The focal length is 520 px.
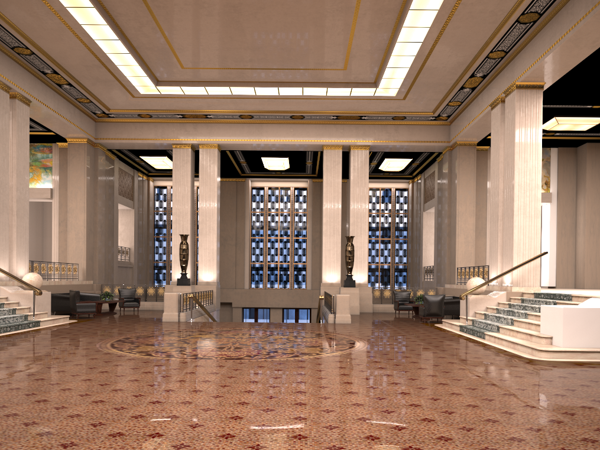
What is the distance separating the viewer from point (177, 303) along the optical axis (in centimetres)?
1457

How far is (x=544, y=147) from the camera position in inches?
800

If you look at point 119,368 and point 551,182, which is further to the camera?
point 551,182

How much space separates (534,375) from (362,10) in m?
9.25

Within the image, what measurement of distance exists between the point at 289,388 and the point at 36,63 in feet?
44.7

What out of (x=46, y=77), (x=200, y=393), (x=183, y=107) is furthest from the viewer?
(x=183, y=107)

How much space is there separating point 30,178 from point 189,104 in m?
7.07

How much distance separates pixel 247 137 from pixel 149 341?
38.4 ft

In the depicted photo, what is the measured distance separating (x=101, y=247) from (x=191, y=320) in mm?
7743

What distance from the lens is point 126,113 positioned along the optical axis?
19689 millimetres

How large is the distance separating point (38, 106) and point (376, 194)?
1659cm

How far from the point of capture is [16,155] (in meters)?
14.9

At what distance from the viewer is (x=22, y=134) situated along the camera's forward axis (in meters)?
15.3

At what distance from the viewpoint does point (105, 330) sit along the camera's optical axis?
11.8 meters

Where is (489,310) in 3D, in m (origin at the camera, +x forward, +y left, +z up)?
(13.14, -4.83, -2.17)

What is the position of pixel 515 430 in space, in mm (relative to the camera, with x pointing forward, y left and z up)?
(4175, -1794, -1702)

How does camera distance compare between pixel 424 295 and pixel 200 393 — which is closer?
pixel 200 393

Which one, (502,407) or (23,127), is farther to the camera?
(23,127)

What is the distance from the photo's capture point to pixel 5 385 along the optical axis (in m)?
5.72

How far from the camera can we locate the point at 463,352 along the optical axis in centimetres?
886

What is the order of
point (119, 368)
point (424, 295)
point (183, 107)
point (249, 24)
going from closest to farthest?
1. point (119, 368)
2. point (249, 24)
3. point (424, 295)
4. point (183, 107)

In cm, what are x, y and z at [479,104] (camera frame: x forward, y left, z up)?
(1699, -566, 377)

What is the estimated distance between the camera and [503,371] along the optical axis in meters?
7.01
